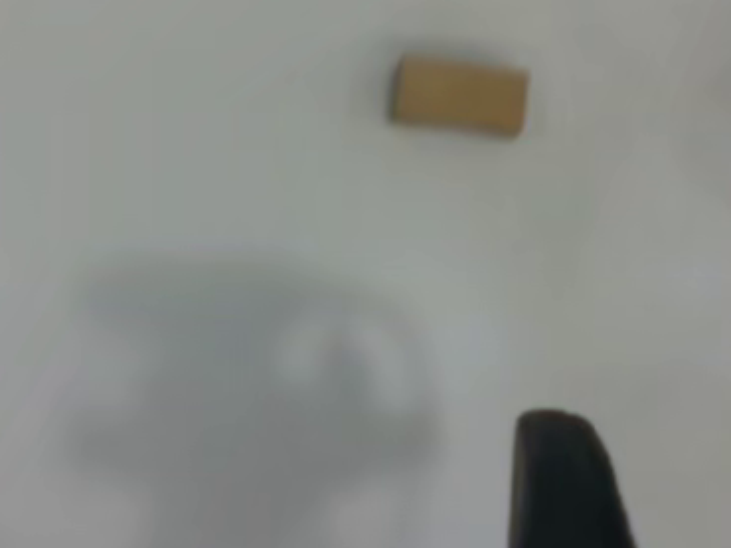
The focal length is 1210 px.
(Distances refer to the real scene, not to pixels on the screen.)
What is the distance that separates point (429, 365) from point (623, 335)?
9.4 cm

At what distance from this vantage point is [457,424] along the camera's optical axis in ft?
1.900

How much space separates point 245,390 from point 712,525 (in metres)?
0.229

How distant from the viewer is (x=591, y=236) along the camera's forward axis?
58.4 centimetres

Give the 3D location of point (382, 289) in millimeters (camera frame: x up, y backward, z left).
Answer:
(-8, -580, -8)

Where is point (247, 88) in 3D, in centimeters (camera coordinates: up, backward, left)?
(9.0, -58.1, 5.7)

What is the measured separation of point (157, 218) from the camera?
57.7 cm

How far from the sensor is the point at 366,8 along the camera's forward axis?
58.4cm

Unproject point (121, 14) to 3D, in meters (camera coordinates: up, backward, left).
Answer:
(0.125, -0.580, 0.118)

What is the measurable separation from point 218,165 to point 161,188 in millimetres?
30

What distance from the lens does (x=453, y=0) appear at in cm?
58.6

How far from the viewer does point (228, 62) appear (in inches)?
22.87

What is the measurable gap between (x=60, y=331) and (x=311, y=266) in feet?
0.401

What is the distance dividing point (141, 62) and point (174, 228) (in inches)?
3.23

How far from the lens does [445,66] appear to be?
550mm

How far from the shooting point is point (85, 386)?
574mm

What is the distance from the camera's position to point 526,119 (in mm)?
585

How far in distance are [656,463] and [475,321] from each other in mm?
109
